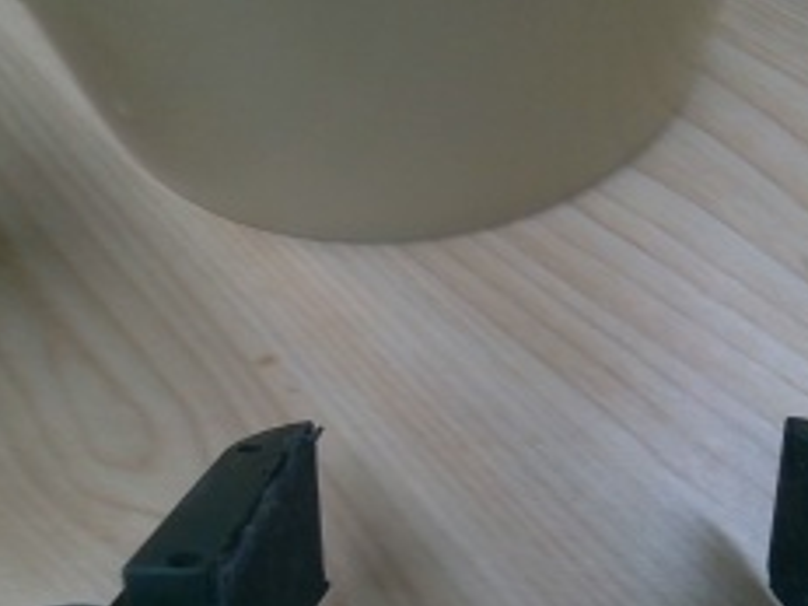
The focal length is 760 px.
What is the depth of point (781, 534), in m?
0.094
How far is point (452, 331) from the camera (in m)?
0.129
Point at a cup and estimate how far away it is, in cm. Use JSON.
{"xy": [344, 117], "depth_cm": 11.0}
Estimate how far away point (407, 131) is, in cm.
11.4
